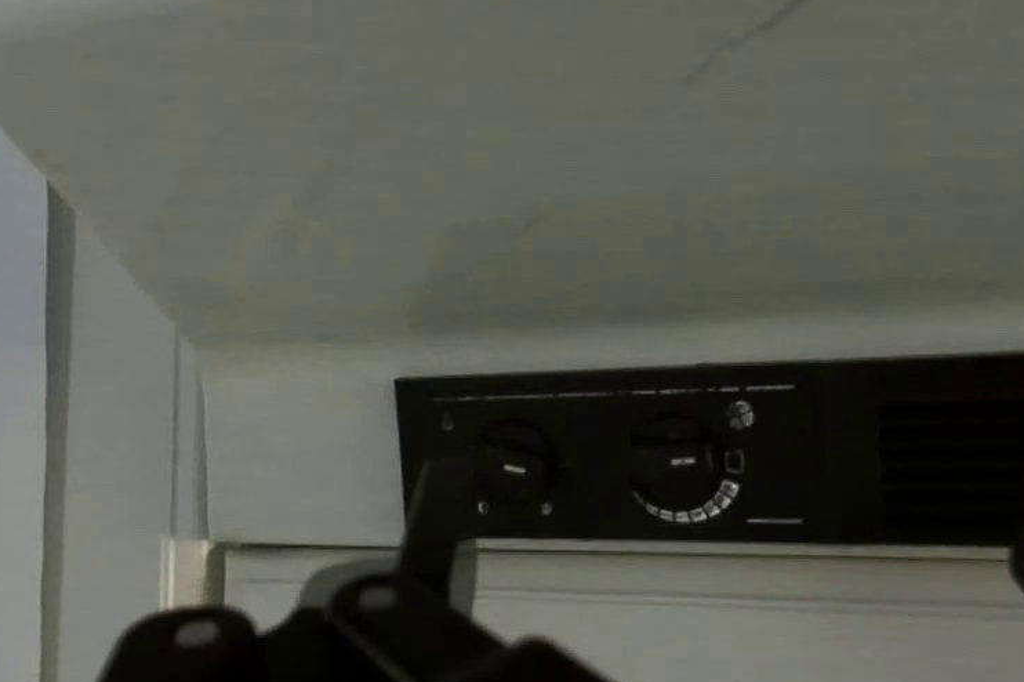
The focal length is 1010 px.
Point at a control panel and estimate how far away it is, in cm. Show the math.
Location: (601, 459)
Edge pixels: (403, 461), (825, 453)
Apparent size = sqrt((825 - 403)**2 + (461 - 453)**2) = 422 px
True size ~ 12.9 cm
Depth = focal length * true size / apparent size = 1010 * 12.9 / 422 = 30.9 cm
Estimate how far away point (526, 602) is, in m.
0.32
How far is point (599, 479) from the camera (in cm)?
29.8
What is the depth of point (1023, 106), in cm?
18.9
